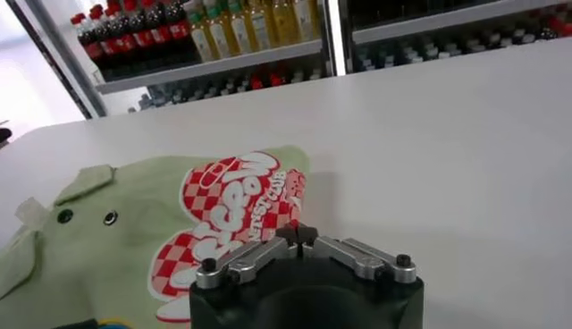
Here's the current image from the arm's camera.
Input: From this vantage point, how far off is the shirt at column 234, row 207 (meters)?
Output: 0.256 meters
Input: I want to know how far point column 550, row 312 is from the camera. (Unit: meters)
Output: 0.168 meters
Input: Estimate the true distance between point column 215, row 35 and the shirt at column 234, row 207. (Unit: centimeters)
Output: 90.8 centimeters
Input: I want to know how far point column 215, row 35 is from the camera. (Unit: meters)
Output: 0.999 meters
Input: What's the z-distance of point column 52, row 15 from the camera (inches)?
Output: 48.5 inches
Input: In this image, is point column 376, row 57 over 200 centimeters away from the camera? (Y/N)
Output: N
